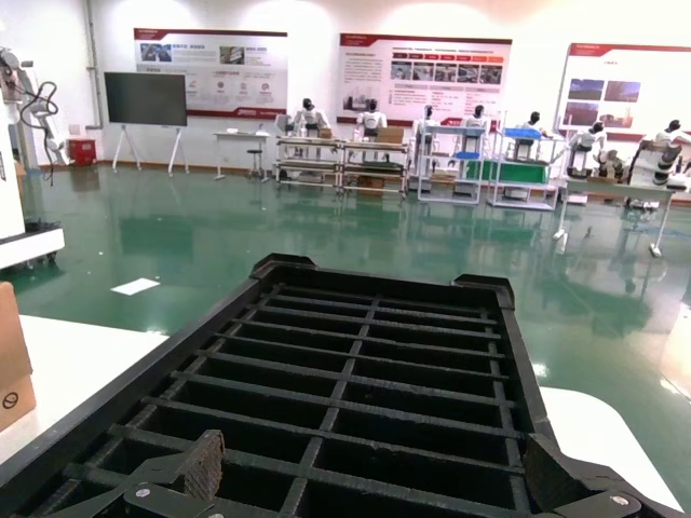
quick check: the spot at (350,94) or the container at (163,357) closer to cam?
The container at (163,357) is closer to the camera.
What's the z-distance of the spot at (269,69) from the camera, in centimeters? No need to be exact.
Looks like 632 cm.
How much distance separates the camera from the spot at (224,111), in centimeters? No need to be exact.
It's roughly 655 cm from the lens.
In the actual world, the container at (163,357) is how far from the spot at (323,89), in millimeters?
roughly 6538 mm
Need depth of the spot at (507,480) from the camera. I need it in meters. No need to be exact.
Looks like 0.28 m.
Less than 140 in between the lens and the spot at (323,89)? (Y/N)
N
